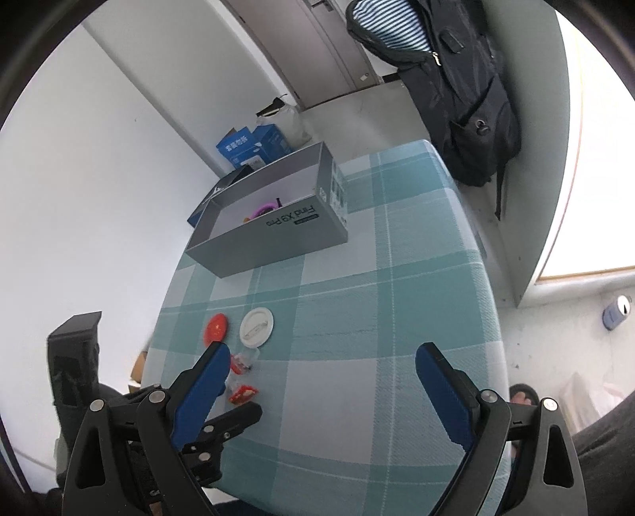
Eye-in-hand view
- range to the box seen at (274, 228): 21.8 centimeters
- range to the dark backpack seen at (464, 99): 25.0 centimeters
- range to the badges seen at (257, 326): 22.7 centimeters
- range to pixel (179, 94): 97.0 centimeters
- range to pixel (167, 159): 95.8 centimeters
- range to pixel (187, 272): 36.5 centimeters
